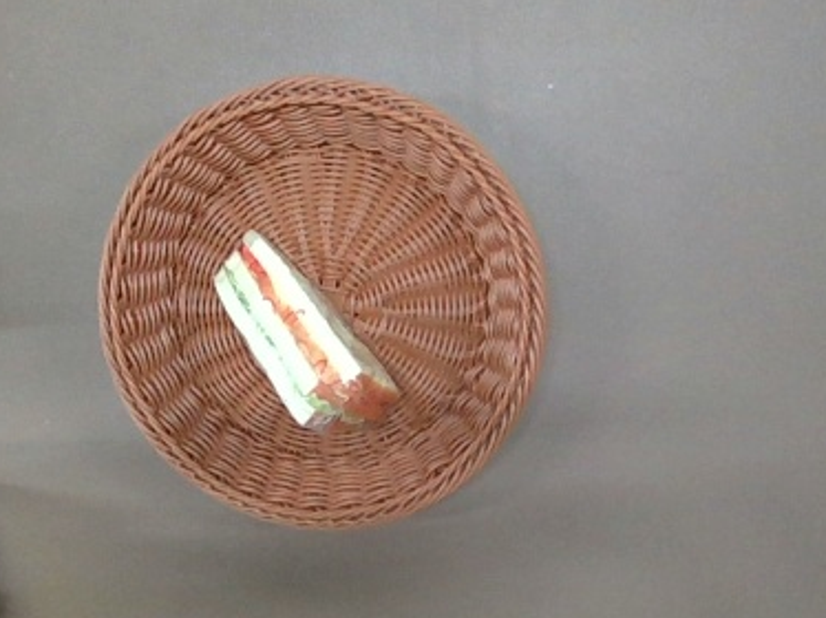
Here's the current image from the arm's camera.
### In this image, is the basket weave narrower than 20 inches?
Yes.

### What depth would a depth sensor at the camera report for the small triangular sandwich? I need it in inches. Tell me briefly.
Roughly 19.8 inches from the viewpoint.

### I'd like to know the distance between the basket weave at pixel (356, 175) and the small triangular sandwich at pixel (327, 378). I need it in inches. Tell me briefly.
roughly 6.4 inches

